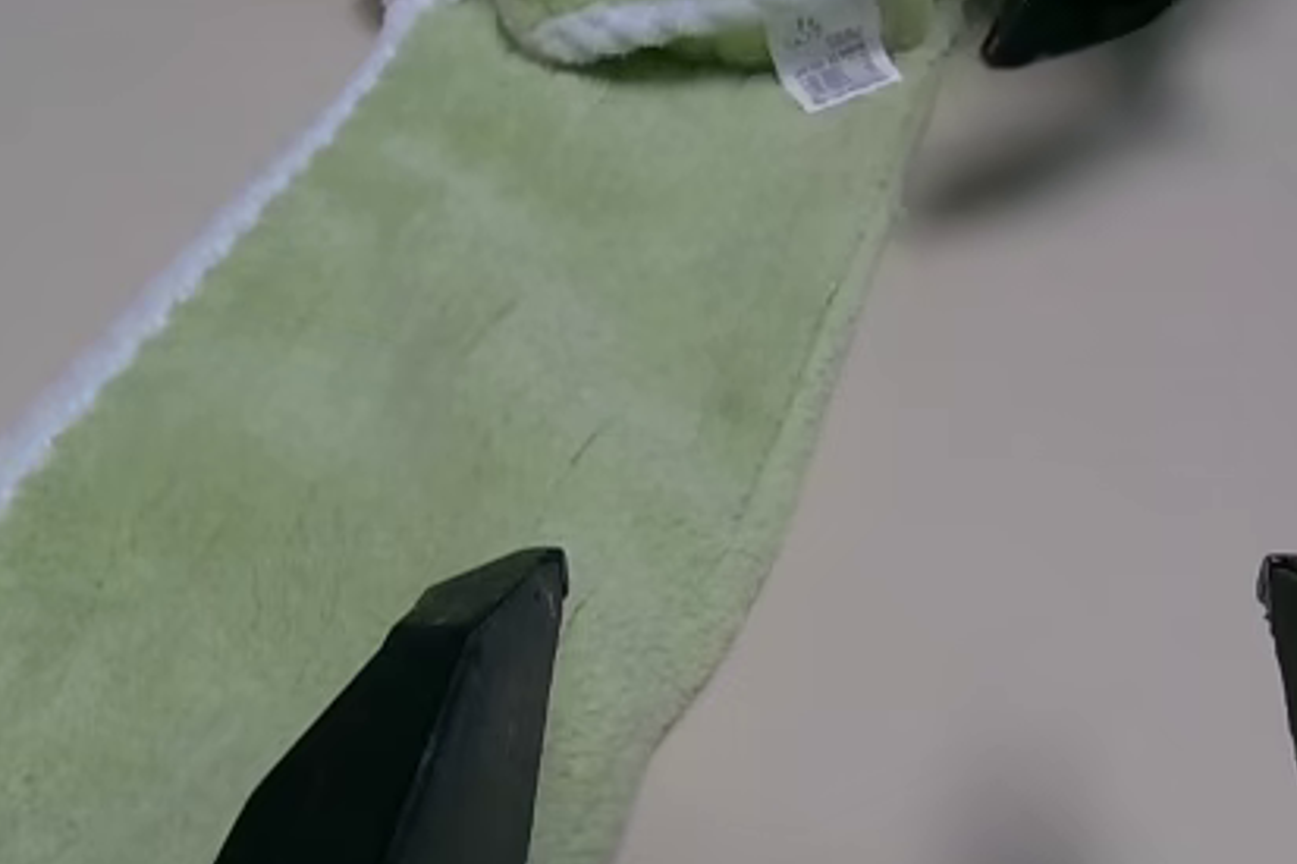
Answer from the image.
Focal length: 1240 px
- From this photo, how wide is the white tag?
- 2.6 centimeters
